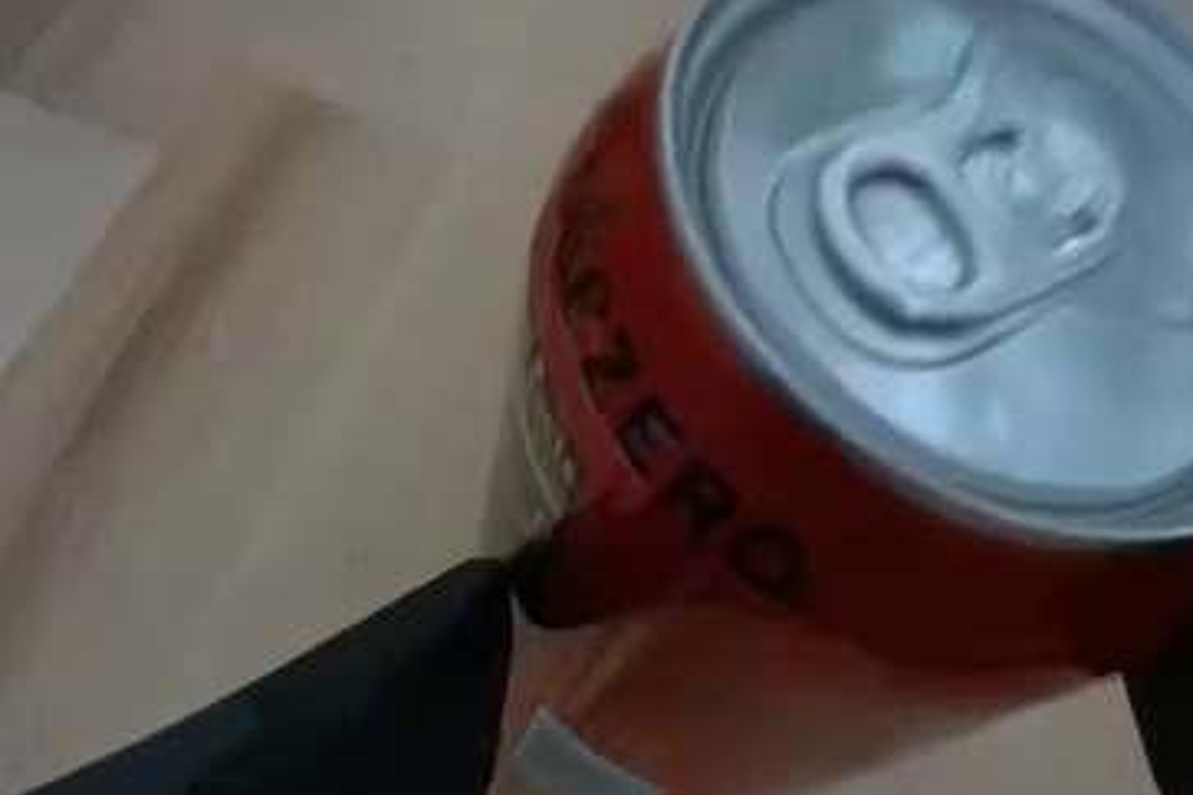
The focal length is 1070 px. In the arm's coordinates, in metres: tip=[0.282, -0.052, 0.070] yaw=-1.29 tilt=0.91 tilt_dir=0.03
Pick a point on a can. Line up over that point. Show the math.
Can: at (938, 349)
Where the gripper would land: (841, 623)
Offset right in the picture ≈ -0.009 m (measured in the arm's xy plane; from this camera angle, the point appears right of the landing spot)
Offset up in the picture ≈ 0.005 m
Picture right, in the arm's axes = (cos(yaw), sin(yaw)) = (cos(-1.29), sin(-1.29)) = (0.277, -0.961)
Picture up, in the arm's axes = (-sin(yaw), cos(yaw)) = (0.961, 0.277)
Move = offset right × picture right + offset up × picture up = -0.009 × (0.277, -0.961) + 0.005 × (0.961, 0.277) = (0.002, 0.010) m
Goal = tip + move = (0.282, -0.052) + (0.002, 0.010) = (0.284, -0.042) m
Distance to move = √(0.002² + 0.010²) = 0.010 m
Lined up to begin with (within 0.02 m)? 0.010 < 0.02, so yes
